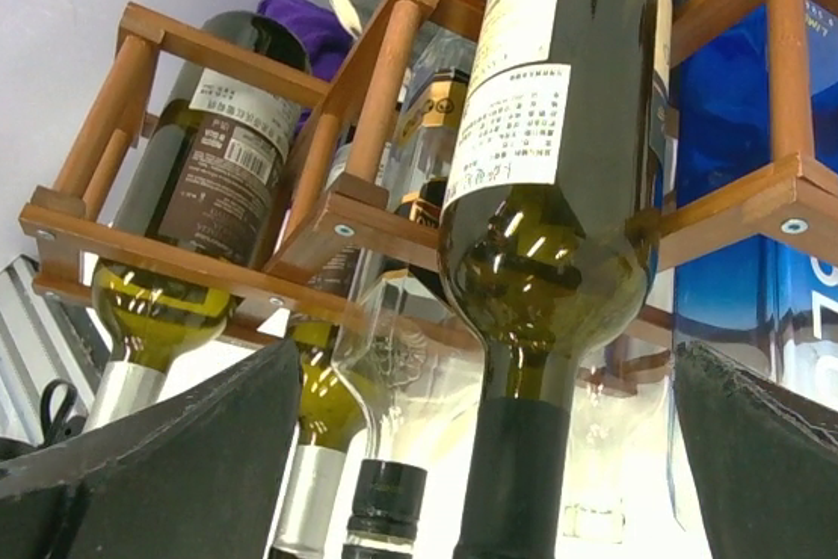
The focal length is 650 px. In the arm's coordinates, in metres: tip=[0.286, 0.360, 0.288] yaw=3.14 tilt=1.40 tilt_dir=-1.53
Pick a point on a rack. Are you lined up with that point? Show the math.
Rack: pixel (781, 203)
Spot straight below the gripper: (529, 413)
Offset right in the image ~ 0.079 m
Offset up in the image ~ 0.054 m
Image right, in the arm's axes = (cos(yaw), sin(yaw)) = (cos(3.14), sin(3.14)) = (-1.000, 0.002)
Image up, in the arm's axes = (-sin(yaw), cos(yaw)) = (-0.002, -1.000)
Move = offset right * image right + offset up * image up = 0.079 * (-1.000, 0.002) + 0.054 * (-0.002, -1.000) = (-0.079, -0.054) m
Goal = tip + move = (0.286, 0.360) + (-0.079, -0.054) = (0.207, 0.306) m
Length of the move = sqrt((-0.079)**2 + (-0.054)**2) = 0.096 m
Lined up (within 0.02 m)? 0.096 >= 0.02, so no
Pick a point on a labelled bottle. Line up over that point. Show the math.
Labelled bottle: pixel (332, 422)
Spot straight below the gripper: (529, 413)
Offset right in the image ~ -0.138 m
Offset up in the image ~ 0.047 m
Image right, in the arm's axes = (cos(yaw), sin(yaw)) = (cos(3.14), sin(3.14)) = (-1.000, 0.002)
Image up, in the arm's axes = (-sin(yaw), cos(yaw)) = (-0.002, -1.000)
Move = offset right * image right + offset up * image up = -0.138 * (-1.000, 0.002) + 0.047 * (-0.002, -1.000) = (0.138, -0.047) m
Goal = tip + move = (0.286, 0.360) + (0.138, -0.047) = (0.424, 0.313) m
Length of the move = sqrt(0.138**2 + (-0.047)**2) = 0.146 m
Lined up before the move (within 0.02 m)? 0.146 >= 0.02, so no
